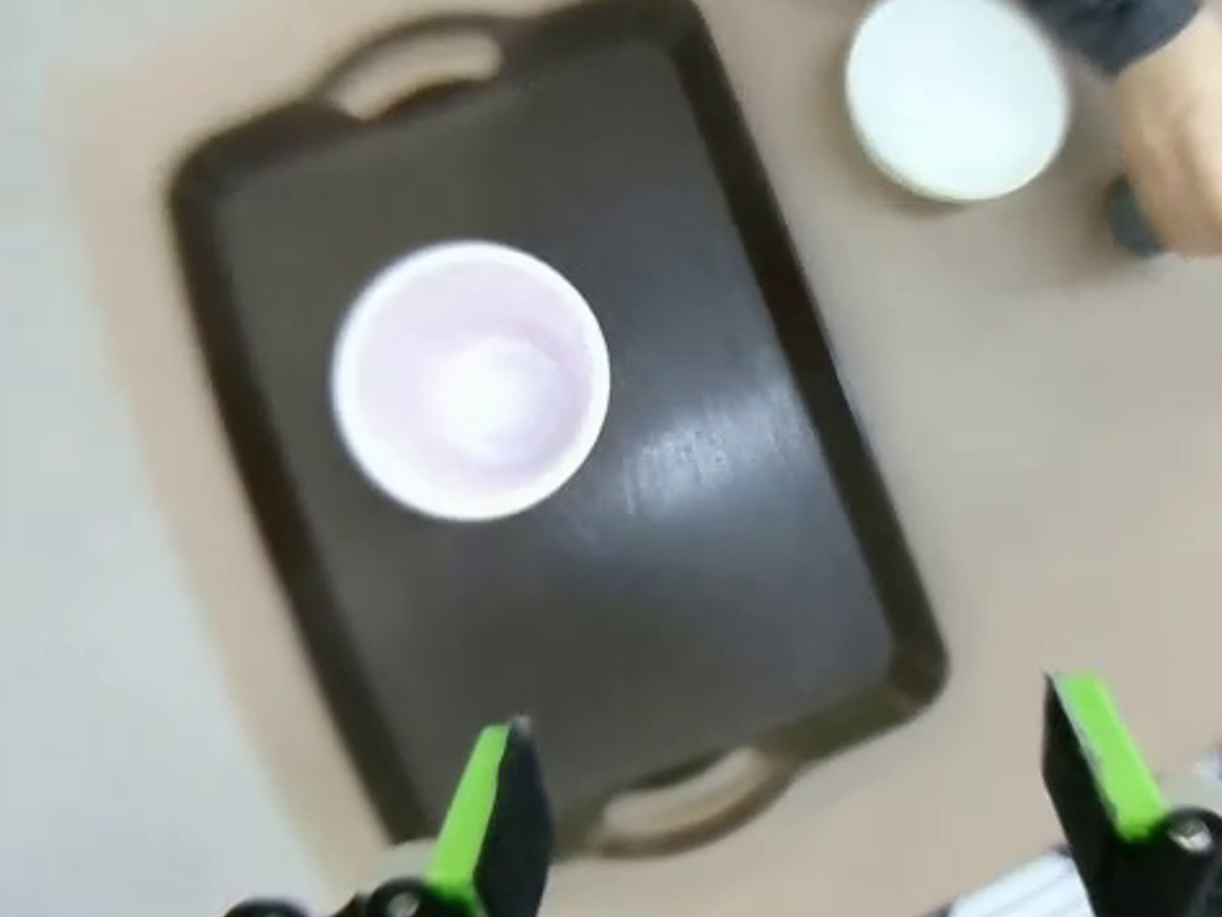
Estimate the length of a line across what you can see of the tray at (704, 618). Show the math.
True size ≈ 29.0 cm
Edge pixels: (266, 543), (819, 333)
Size in the image = √((819 - 266)² + (543 - 333)²) = 592 px
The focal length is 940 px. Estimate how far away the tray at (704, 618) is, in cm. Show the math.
Depth = focal length × true size / size in the image = 940 × 29.0 / 592 = 46.0 cm
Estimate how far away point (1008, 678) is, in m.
0.494
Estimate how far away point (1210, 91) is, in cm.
36.9
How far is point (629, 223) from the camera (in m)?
0.458
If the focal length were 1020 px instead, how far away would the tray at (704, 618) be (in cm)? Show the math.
Depth = focal length × true size / size in the image = 1020 × 29.0 / 592 = 50.0 cm
